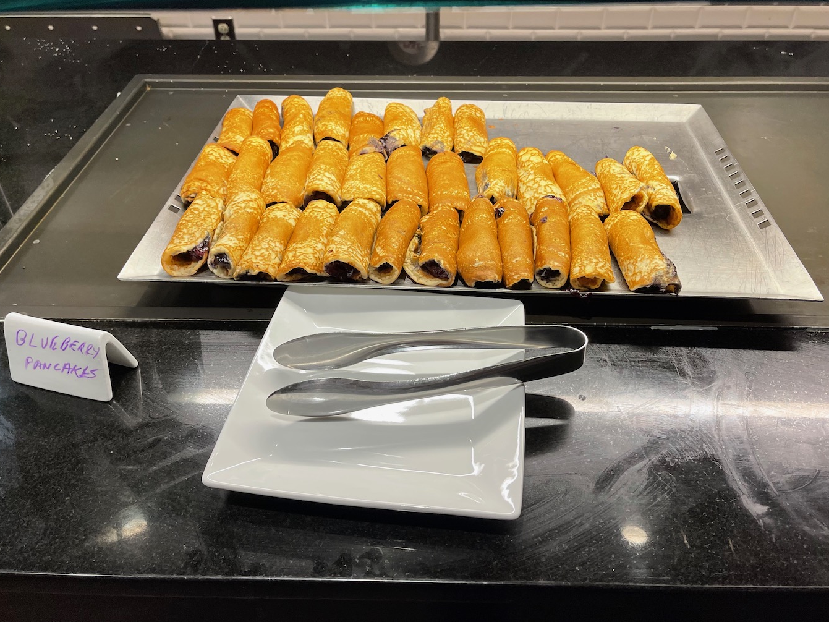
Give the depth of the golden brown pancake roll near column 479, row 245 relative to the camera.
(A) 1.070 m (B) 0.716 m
(B) 0.716 m
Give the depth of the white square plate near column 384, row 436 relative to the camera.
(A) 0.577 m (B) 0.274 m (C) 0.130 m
(A) 0.577 m
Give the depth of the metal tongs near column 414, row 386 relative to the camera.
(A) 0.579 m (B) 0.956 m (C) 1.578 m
(A) 0.579 m
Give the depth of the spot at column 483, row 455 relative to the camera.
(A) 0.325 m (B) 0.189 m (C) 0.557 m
(C) 0.557 m
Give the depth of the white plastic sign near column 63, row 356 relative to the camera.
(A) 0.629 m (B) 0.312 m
(A) 0.629 m
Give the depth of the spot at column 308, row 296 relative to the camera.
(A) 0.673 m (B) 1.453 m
(A) 0.673 m
